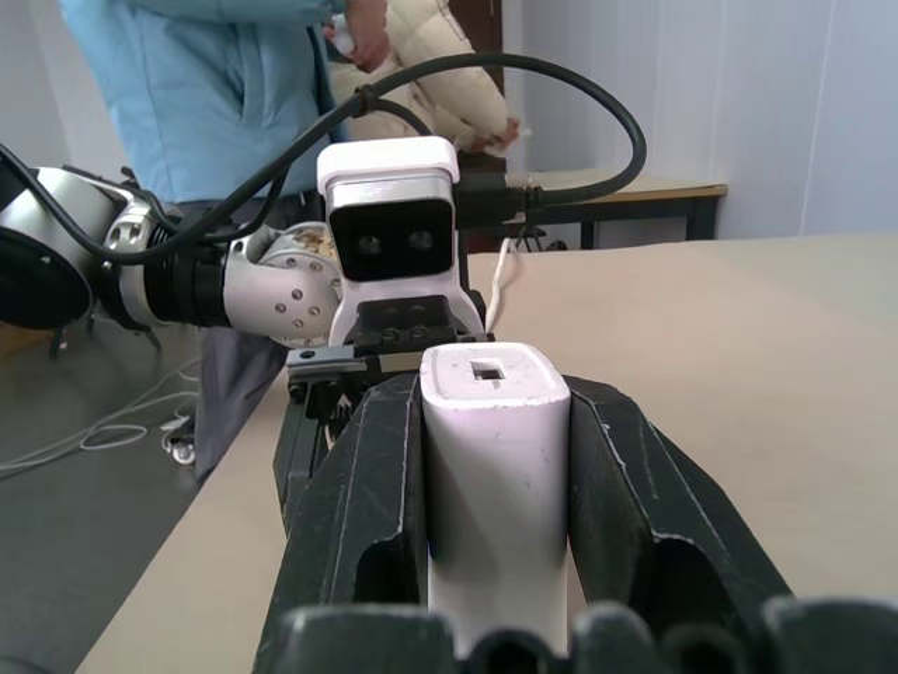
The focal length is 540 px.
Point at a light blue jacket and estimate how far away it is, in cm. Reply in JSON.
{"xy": [211, 83], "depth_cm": 81.2}
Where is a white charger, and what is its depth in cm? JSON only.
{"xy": [497, 400], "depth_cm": 7.7}
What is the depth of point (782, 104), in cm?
88.7
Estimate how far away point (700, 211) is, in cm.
111.3
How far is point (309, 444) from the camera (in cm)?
16.3
